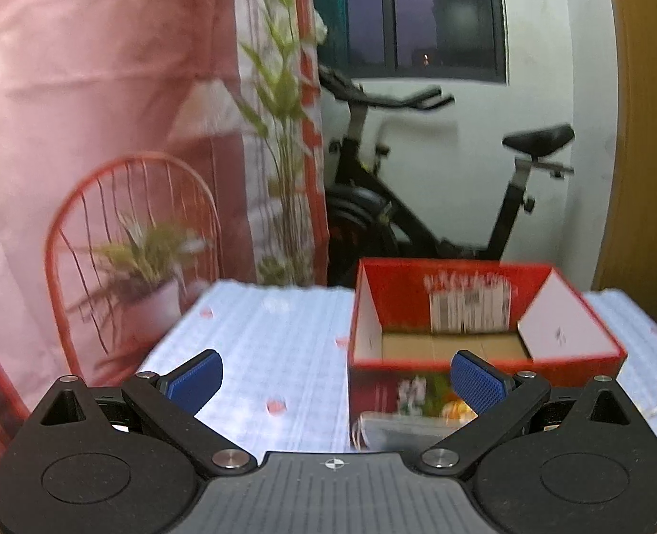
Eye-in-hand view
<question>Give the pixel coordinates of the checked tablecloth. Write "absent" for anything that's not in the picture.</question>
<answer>(271,351)</answer>
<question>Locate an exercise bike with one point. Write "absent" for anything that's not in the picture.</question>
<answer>(397,211)</answer>
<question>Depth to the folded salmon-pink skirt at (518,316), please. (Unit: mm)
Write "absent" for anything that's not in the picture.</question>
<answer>absent</answer>
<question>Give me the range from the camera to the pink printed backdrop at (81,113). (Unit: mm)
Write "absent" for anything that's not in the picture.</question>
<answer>Roughly 408 millimetres</answer>
